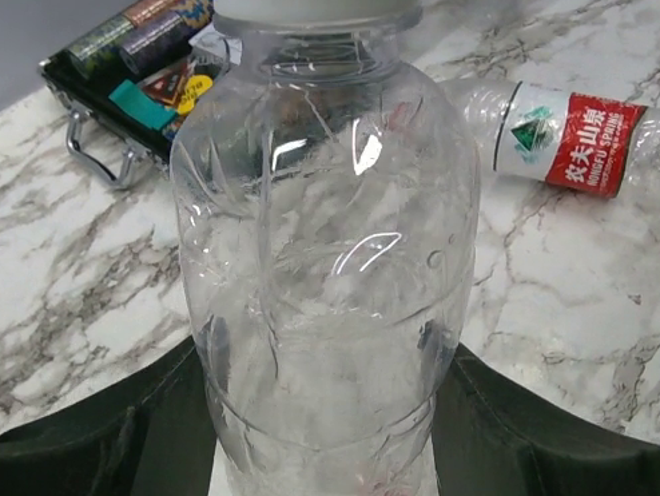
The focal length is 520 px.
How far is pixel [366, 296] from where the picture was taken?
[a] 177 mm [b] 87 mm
b
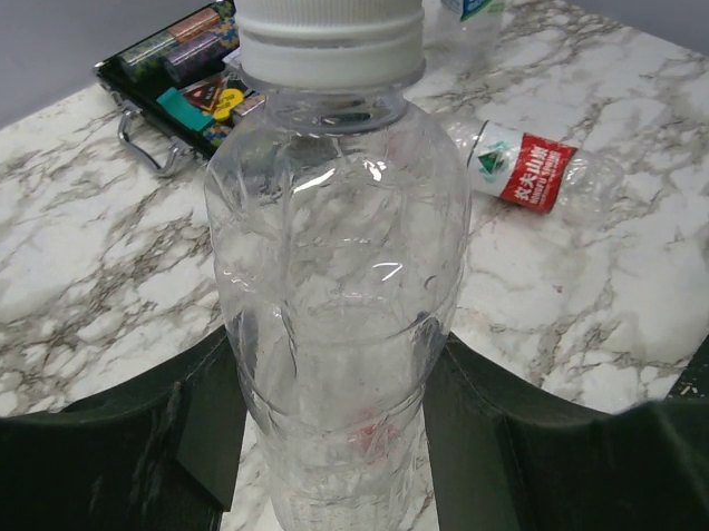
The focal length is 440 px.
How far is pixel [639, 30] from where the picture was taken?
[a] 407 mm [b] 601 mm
b
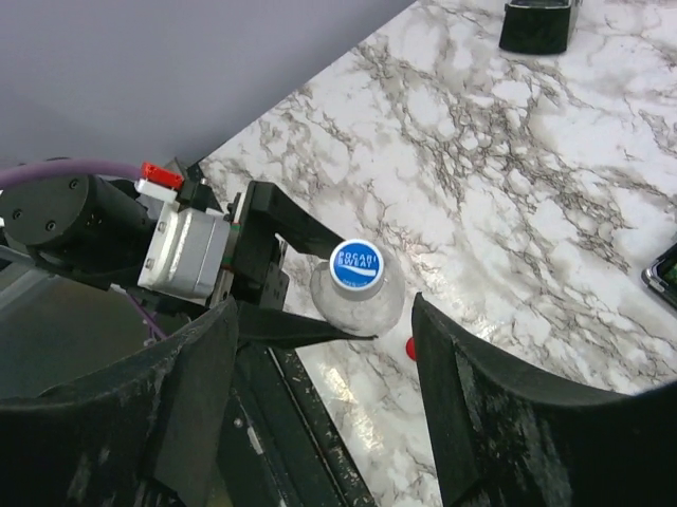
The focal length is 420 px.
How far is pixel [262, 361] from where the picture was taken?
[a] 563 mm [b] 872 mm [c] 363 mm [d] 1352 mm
a
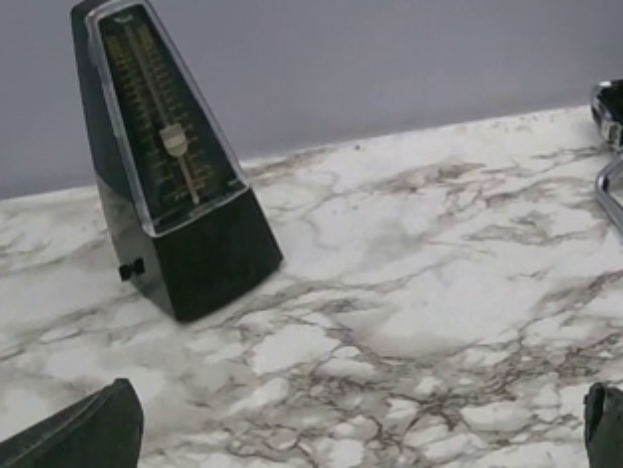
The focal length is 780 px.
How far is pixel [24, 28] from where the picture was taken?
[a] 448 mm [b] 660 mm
b
